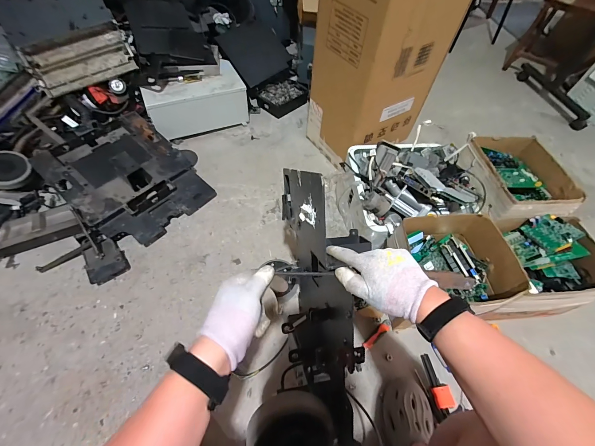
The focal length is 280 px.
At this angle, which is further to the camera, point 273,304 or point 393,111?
point 393,111

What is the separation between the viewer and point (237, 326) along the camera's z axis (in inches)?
12.67

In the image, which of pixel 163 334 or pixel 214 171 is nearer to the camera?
pixel 163 334

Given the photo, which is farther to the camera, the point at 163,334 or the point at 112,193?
the point at 112,193

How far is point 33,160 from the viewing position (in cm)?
105.1

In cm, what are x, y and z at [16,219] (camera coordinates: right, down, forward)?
(-99.2, -1.3, 100.5)

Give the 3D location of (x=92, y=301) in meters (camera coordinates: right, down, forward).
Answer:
(-0.651, 0.249, 0.908)

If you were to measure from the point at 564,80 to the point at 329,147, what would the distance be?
157.1 cm

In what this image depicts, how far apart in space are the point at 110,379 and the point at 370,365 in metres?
0.739

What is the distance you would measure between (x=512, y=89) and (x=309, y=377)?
1921mm

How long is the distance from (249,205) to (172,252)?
334mm

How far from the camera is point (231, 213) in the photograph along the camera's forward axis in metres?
1.125

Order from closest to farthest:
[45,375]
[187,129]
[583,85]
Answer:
[45,375] → [187,129] → [583,85]

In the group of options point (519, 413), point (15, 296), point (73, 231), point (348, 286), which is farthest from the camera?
point (73, 231)

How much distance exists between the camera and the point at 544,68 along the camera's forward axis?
1624 mm

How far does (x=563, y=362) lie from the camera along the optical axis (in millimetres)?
868

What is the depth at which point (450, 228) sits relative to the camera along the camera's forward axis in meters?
0.875

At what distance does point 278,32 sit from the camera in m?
1.750

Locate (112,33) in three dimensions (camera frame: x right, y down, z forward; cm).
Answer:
(-81.1, -83.2, 123.2)

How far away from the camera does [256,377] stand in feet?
2.607

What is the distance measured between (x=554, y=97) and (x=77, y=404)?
2.435 metres

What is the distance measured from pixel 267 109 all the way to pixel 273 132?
0.163 metres

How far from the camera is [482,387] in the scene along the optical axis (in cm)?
30.4
